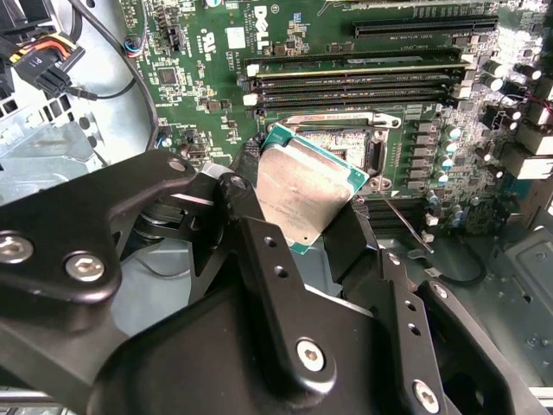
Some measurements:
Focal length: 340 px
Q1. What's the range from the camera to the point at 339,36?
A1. 22.9 cm

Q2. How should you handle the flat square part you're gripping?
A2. Gently, by its edges.

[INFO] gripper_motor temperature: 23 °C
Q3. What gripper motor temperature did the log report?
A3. The log reported a gripper motor temperature of 23 °C.

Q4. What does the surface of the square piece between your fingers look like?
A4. It has a dull, silvery metallic face with green showing around its edges.

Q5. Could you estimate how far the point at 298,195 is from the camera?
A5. 14.7 cm

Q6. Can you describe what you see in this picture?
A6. My black gripper is holding a square metal-topped chip with green edges above a green circuit board inside an open computer case.

